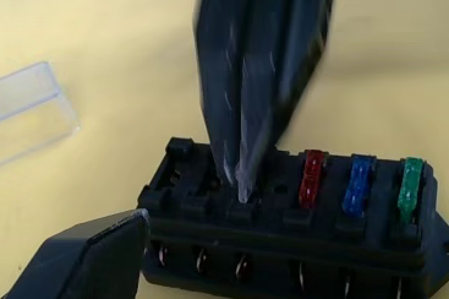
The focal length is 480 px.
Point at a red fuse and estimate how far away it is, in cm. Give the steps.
Pixel: (311, 177)
Edges: (306, 207), (316, 150)
Span in the image = sqrt((316 - 306)^2 + (207 - 150)^2) = 58 px
Physical span ≈ 1.8 cm
Depth = focal length * physical span / span in the image = 480 * 1.8 / 58 = 14.9 cm
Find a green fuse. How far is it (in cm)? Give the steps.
Pixel: (409, 190)
Edges: (404, 222), (414, 158)
Span in the image = sqrt((414 - 404)^2 + (222 - 158)^2) = 65 px
Physical span ≈ 1.9 cm
Depth = focal length * physical span / span in the image = 480 * 1.9 / 65 = 14.0 cm
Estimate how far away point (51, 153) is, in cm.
21.7
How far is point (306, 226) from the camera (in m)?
0.134
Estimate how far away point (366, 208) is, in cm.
13.7
